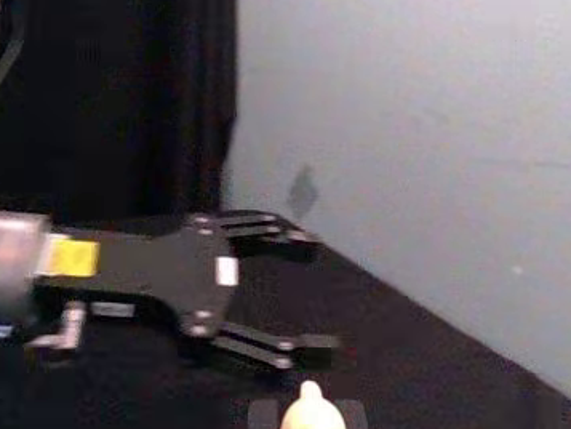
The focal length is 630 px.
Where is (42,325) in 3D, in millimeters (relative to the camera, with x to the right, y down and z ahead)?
(-121, 55, 310)

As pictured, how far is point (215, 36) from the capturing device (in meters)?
0.903

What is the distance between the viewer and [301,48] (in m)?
0.771

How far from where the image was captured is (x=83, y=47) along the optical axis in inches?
34.34

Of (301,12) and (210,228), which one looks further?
(301,12)

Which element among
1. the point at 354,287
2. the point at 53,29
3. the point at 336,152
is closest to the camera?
the point at 354,287

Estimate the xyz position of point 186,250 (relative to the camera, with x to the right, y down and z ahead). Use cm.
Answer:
(-5.2, 1.9, 33.1)

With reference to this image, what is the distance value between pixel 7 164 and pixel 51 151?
0.063m

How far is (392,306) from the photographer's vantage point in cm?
60.9

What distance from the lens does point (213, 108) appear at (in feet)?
3.058

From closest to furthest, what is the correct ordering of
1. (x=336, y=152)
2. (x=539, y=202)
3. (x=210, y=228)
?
(x=210, y=228) → (x=539, y=202) → (x=336, y=152)

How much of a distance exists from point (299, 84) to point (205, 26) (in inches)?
8.02

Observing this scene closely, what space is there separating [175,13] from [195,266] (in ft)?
2.193

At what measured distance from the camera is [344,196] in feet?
2.372

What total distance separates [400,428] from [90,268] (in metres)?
0.242

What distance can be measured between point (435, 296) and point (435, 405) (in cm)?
16.8

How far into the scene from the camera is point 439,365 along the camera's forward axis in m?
0.509

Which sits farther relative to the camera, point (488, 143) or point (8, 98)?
point (8, 98)

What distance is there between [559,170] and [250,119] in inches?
20.17

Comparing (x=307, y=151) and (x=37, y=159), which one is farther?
(x=37, y=159)

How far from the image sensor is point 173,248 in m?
0.330

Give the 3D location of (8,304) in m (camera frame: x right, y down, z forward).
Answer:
(-0.130, 0.043, 0.293)

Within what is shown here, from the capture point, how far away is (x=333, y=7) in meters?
0.707
